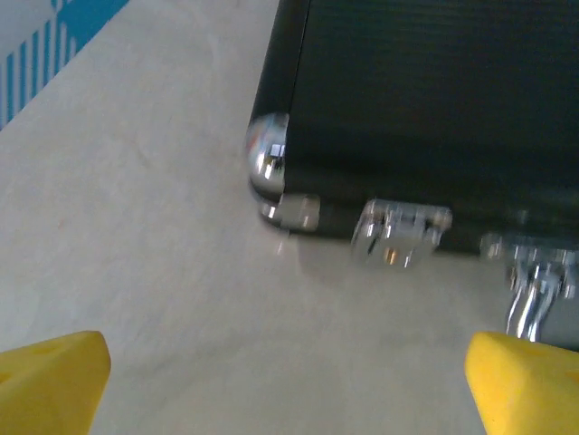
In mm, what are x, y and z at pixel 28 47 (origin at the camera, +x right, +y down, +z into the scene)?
(-173, -116, 238)

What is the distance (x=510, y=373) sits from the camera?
7.6 centimetres

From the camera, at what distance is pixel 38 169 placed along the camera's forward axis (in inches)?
7.14

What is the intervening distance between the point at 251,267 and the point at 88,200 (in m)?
0.088

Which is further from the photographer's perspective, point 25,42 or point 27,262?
point 25,42

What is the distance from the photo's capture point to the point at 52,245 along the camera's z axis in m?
0.162

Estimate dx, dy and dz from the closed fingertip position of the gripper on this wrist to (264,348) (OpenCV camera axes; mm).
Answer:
(-8, 15, 45)

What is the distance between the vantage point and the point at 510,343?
81 millimetres

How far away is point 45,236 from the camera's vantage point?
16.4 cm

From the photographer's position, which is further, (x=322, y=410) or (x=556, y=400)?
(x=322, y=410)

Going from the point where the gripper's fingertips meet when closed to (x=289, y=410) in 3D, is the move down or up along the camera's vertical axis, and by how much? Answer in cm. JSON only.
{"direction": "down", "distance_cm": 3.5}

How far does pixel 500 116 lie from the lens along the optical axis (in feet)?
0.329

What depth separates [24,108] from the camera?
0.202 m

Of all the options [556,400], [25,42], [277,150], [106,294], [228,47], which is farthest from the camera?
[25,42]

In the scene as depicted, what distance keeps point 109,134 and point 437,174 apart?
0.545ft

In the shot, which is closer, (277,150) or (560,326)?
(277,150)

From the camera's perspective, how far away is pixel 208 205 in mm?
167

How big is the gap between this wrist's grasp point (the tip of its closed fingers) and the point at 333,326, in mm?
52

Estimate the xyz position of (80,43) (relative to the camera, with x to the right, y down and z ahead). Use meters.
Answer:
(-0.142, -0.122, 0.245)

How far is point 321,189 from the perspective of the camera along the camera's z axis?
0.106 meters

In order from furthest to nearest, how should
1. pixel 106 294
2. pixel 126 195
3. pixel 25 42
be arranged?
1. pixel 25 42
2. pixel 126 195
3. pixel 106 294

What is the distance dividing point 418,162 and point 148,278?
11.8cm

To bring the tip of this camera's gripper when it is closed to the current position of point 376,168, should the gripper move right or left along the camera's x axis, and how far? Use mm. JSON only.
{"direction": "right", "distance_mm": 25}

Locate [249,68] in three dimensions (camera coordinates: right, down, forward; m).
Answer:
(-0.020, -0.087, 0.205)

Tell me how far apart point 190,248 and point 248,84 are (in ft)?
0.328

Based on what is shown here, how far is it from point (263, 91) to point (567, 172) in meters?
0.088
